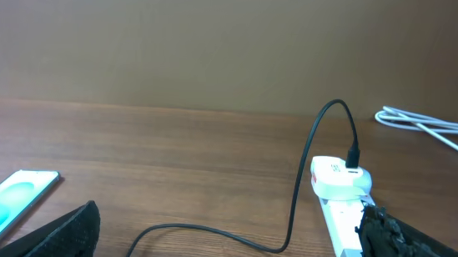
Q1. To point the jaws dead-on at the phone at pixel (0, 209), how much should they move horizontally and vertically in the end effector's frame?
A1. In the gripper's frame, pointing the fingers straight at the phone at pixel (0, 209) calls for a shift of 28.3 cm to the left and 16.5 cm down.

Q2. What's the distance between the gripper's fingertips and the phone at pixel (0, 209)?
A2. 37.3 cm in a straight line.

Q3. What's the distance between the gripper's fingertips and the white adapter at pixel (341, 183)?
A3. 27.6 cm in a straight line.

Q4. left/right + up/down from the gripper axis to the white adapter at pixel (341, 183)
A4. Shift 13.6 cm to the right and 13.7 cm down.

